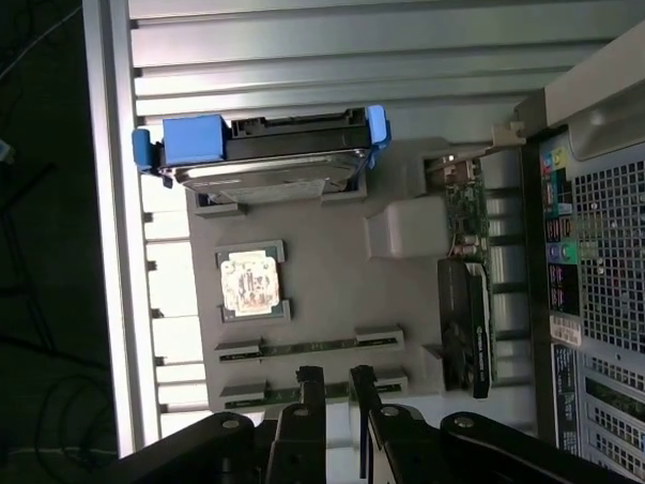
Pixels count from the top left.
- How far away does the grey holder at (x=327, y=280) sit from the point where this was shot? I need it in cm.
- Estimated at 33.5 centimeters.
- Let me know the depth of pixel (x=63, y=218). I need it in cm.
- 112.4 centimeters from the camera.
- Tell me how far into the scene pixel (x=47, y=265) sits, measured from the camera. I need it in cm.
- The camera is 112.5 centimeters from pixel (x=47, y=265).
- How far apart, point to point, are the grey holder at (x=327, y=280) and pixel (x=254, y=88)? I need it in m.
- Somewhere around 0.169 meters.
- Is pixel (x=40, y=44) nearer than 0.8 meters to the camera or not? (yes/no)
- no
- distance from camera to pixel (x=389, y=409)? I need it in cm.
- It's about 11.3 centimeters away.
